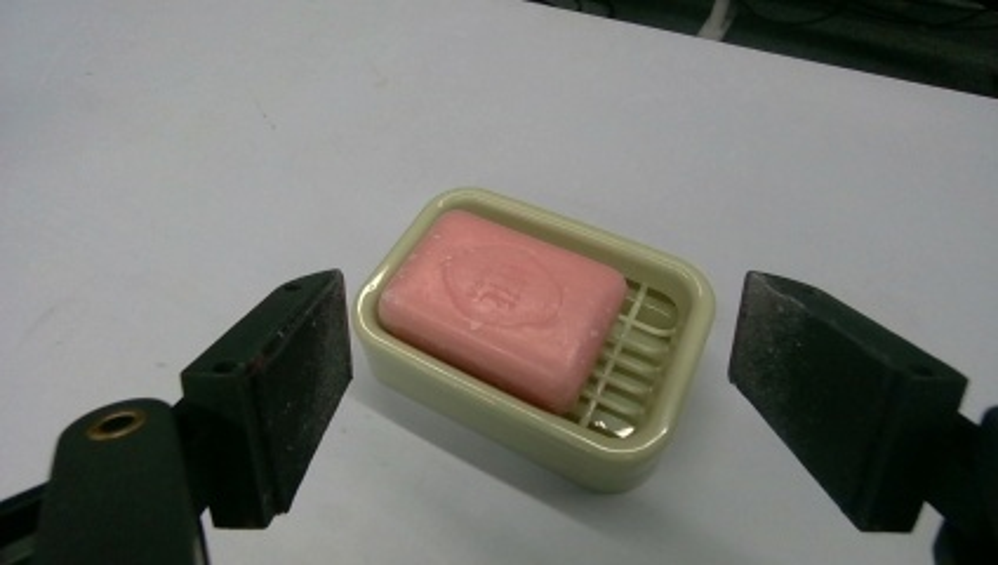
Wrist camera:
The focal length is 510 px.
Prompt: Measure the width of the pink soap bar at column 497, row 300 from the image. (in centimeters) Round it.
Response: 5 cm.

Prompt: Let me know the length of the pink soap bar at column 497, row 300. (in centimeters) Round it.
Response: 7 cm.

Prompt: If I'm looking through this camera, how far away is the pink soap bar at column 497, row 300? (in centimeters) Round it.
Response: 18 cm.

